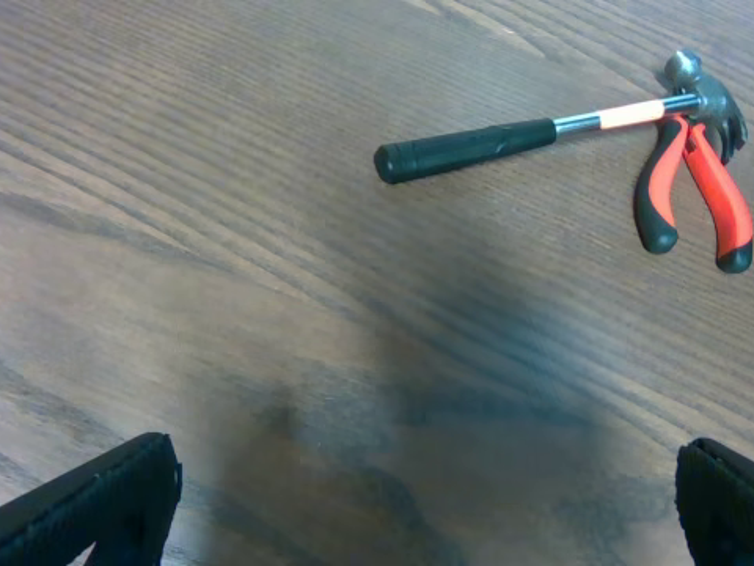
Q1. In gripper coordinates, how is the red-handled pliers at (682, 135) offset from the fingertips in centimetres? Just the number. Use signs: + is left and down and forward.
A1. (-12.2, -2.9, +18.1)

